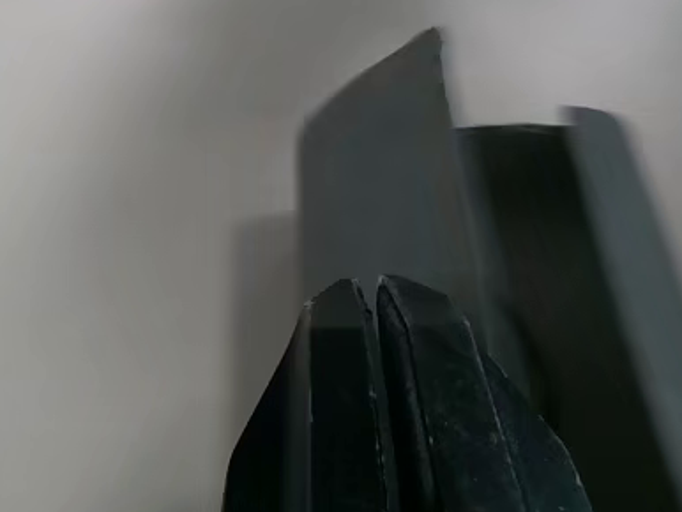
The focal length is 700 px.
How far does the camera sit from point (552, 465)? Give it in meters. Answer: 0.064 meters
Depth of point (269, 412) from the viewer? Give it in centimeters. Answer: 6.9 centimeters
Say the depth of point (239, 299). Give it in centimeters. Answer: 14.9 centimeters
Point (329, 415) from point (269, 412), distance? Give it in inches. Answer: 0.3 inches
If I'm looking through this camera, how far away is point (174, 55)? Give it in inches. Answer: 7.8 inches
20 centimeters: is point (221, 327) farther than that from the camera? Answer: no
